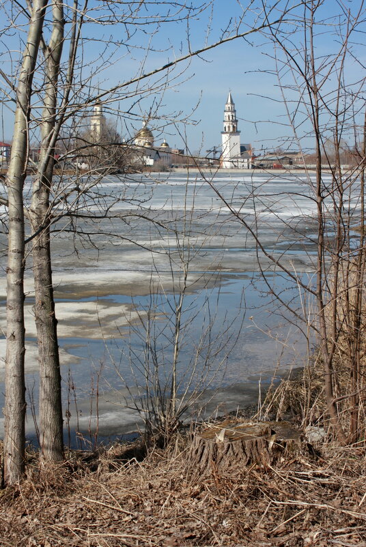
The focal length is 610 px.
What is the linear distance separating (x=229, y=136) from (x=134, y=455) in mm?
3109

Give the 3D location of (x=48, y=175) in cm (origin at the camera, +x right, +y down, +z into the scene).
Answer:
(-107, -77, 482)

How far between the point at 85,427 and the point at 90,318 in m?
3.85

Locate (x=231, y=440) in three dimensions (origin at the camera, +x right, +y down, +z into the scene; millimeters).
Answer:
(326, 1136, 4133)

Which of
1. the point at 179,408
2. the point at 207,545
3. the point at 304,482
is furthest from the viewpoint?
the point at 179,408

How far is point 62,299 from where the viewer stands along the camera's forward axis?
11406 millimetres

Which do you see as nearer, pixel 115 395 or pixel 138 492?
pixel 138 492

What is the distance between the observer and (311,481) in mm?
3906

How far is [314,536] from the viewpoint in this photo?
130 inches

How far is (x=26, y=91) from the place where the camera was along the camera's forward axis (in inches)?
169

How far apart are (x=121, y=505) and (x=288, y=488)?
3.61 feet

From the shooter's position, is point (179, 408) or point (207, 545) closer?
point (207, 545)

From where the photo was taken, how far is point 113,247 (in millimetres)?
19094

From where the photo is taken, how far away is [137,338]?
9094 millimetres

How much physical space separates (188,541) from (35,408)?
401 centimetres

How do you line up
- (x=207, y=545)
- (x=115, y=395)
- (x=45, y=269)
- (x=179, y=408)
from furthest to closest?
(x=115, y=395)
(x=179, y=408)
(x=45, y=269)
(x=207, y=545)

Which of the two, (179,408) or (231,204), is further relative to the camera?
(179,408)

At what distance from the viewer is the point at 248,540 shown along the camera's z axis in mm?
3338

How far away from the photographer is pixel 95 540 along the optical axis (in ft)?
11.7

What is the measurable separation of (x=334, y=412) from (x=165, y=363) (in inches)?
134

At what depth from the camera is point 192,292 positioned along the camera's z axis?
12.0 m

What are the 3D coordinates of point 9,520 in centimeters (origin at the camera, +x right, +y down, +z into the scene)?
(-116, 166, 410)

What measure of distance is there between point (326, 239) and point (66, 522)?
3.04 meters
